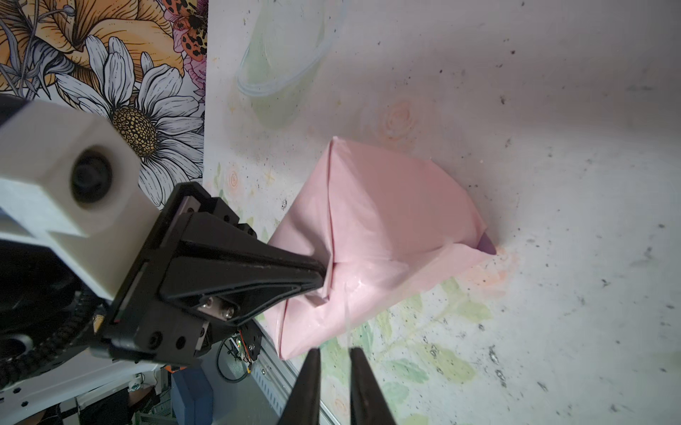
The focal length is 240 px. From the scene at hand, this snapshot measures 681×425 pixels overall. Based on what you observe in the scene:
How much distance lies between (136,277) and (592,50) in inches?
11.73

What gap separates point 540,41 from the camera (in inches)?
6.51

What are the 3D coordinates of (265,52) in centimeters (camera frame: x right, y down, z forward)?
(-11.2, -26.4, 38.9)

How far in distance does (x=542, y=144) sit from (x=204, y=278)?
0.234 metres

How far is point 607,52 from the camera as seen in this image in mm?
146

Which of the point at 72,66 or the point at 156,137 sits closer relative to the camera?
the point at 72,66

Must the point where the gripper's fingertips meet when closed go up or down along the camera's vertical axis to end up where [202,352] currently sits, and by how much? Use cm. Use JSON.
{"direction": "down", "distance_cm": 3.3}

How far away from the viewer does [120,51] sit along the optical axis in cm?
49.7

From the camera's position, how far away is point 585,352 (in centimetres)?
16.2

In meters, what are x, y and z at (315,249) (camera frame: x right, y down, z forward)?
(-0.011, 0.014, 0.144)

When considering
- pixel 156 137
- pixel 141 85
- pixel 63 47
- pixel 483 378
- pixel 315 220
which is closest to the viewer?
pixel 315 220

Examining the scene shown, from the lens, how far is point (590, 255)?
157 millimetres

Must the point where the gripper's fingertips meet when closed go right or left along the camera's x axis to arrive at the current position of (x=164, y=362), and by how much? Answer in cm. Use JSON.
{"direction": "left", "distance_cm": 9.1}

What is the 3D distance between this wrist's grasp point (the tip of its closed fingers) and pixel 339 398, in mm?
297

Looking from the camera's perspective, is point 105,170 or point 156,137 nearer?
point 105,170

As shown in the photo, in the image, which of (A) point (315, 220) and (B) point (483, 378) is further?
(B) point (483, 378)

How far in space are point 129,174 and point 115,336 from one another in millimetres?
72

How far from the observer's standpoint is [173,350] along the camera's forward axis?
133 mm

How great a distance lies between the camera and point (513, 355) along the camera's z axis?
0.191 m

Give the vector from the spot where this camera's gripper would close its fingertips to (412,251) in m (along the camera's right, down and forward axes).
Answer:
(0.039, -0.038, 0.021)

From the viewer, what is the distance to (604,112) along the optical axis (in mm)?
148

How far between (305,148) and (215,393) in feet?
2.402

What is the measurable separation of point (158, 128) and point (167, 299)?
63.2cm

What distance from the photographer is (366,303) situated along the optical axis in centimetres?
12.7

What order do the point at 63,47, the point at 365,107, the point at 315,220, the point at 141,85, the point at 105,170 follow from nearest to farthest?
the point at 105,170
the point at 315,220
the point at 365,107
the point at 63,47
the point at 141,85

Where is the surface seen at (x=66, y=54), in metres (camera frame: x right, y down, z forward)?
(-0.504, -0.305, 0.451)

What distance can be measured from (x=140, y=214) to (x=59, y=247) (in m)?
0.046
